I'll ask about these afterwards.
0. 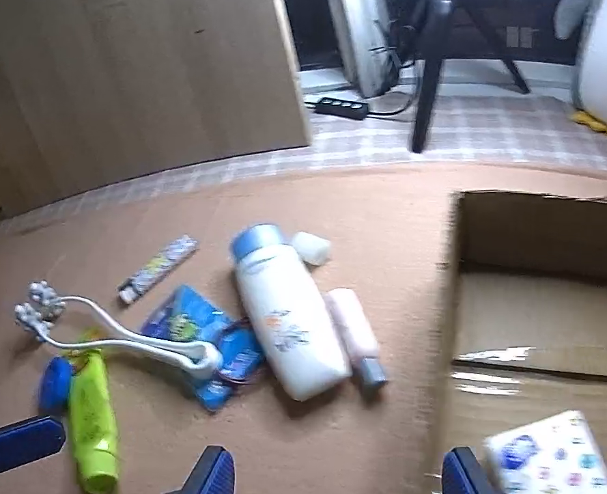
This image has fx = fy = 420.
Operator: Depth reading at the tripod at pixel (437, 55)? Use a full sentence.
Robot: The distance between the lens and the tripod at pixel (437, 55) is 358 millimeters.
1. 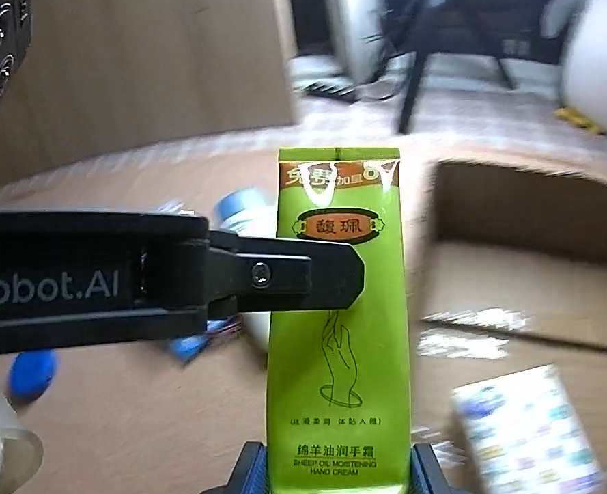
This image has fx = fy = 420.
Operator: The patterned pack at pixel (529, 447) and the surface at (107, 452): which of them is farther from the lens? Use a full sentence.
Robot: Depth comparison of the patterned pack at pixel (529, 447) and the surface at (107, 452): the farther is the surface at (107, 452).
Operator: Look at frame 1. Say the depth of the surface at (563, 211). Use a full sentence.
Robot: The surface at (563, 211) lies at roughly 245 millimeters from the camera.
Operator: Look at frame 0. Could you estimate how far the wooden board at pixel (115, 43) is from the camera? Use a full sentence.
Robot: The depth of the wooden board at pixel (115, 43) is 403 millimeters.
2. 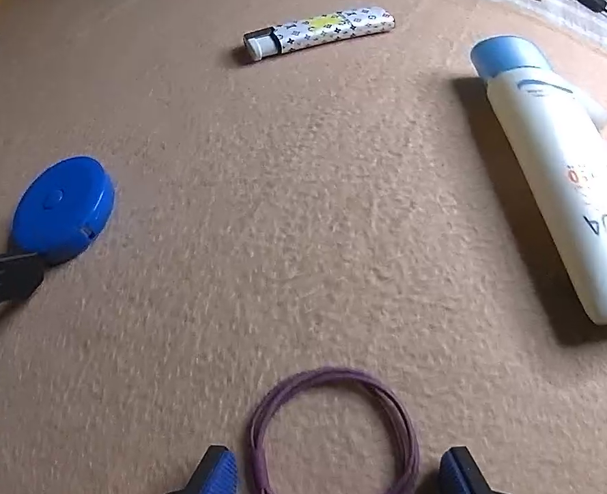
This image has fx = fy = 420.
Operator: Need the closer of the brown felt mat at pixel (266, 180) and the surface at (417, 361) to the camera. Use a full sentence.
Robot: The brown felt mat at pixel (266, 180) and the surface at (417, 361) differ in depth, and the closer of them is the surface at (417, 361).
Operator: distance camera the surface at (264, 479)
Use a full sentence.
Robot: In camera coordinates, the surface at (264, 479) has a depth of 112 millimeters.
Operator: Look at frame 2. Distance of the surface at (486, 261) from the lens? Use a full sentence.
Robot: The range from the camera to the surface at (486, 261) is 145 millimeters.
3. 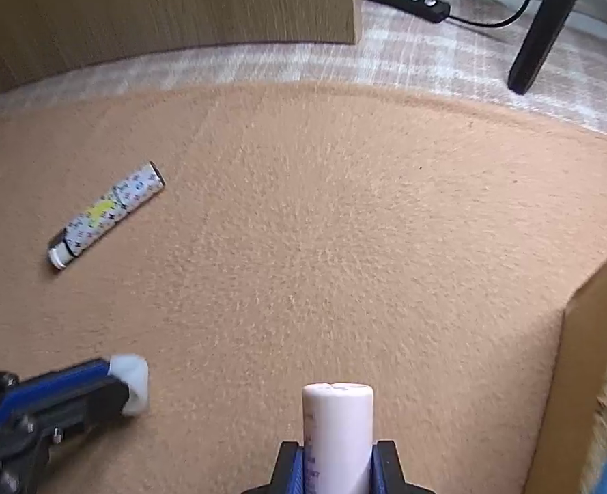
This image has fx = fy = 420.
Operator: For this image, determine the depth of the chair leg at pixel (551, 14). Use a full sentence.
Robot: Along the camera's viewing axis, the chair leg at pixel (551, 14) is 199 millimeters out.
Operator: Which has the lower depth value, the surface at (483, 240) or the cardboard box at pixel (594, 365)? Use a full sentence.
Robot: Of the surface at (483, 240) and the cardboard box at pixel (594, 365), the one in front from the camera's view is the cardboard box at pixel (594, 365).
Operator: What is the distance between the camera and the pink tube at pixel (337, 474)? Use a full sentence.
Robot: The depth of the pink tube at pixel (337, 474) is 96 millimeters.
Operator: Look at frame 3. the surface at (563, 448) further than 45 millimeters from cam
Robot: Yes
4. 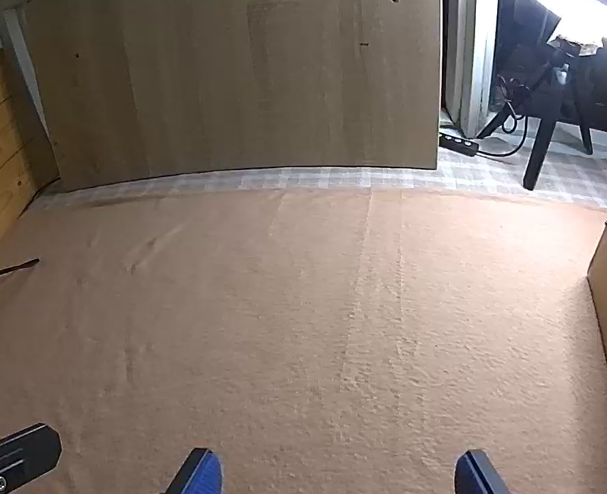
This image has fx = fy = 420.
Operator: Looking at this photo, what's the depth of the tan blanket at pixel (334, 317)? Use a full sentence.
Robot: The depth of the tan blanket at pixel (334, 317) is 327 millimeters.
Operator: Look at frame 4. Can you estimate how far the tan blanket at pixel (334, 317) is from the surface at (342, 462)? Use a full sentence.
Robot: From the surface at (342, 462) to the tan blanket at pixel (334, 317) it is 120 millimeters.
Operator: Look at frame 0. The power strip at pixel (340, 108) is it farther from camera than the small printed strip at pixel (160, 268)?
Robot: Yes
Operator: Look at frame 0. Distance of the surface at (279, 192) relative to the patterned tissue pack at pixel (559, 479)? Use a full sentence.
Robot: Taking depth into account, the patterned tissue pack at pixel (559, 479) and the surface at (279, 192) are 324 millimeters apart.
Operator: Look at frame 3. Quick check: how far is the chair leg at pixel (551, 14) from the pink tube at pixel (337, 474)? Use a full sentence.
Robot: The chair leg at pixel (551, 14) and the pink tube at pixel (337, 474) sit about 270 millimeters from each other.
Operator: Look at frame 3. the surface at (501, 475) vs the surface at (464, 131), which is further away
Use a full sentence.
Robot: Of the surface at (501, 475) and the surface at (464, 131), the one farther from the camera is the surface at (464, 131).
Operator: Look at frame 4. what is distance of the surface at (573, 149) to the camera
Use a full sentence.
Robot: Judging by eye, the surface at (573, 149) is 523 millimeters from the camera.
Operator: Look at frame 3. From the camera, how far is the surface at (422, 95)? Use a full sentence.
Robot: Looking through the camera, the surface at (422, 95) is about 241 millimeters away.
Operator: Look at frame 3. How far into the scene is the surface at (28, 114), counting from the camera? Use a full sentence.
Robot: The range from the camera to the surface at (28, 114) is 342 millimeters.
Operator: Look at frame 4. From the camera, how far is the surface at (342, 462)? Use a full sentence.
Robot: The range from the camera to the surface at (342, 462) is 235 millimeters.
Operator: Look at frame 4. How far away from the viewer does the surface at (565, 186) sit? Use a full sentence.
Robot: The distance between the camera and the surface at (565, 186) comes out to 450 millimeters.
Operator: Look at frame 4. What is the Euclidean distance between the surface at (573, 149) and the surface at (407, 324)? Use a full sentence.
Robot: In the real scene, the surface at (573, 149) and the surface at (407, 324) are separated by 434 millimeters, point to point.
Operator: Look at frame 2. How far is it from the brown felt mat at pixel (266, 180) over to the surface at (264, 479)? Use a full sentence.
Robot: The 3D distance between the brown felt mat at pixel (266, 180) and the surface at (264, 479) comes to 111 millimeters.
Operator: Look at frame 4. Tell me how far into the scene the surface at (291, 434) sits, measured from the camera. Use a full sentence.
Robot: Looking through the camera, the surface at (291, 434) is about 255 millimeters away.
